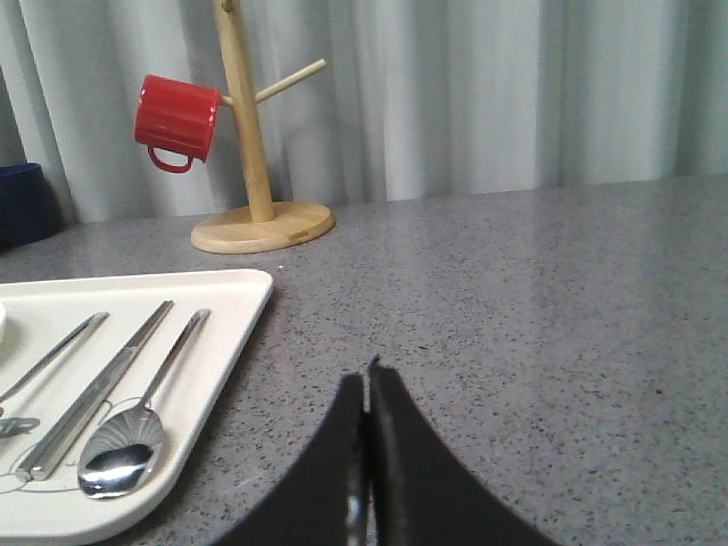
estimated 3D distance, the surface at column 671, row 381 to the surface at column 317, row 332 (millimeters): 205
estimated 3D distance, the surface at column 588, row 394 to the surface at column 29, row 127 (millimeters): 676
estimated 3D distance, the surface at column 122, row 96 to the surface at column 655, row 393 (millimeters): 627
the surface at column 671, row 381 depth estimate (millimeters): 289
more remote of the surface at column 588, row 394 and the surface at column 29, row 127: surface at column 29, row 127
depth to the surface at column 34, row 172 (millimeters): 635
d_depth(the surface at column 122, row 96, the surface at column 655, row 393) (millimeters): 381
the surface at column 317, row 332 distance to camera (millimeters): 371
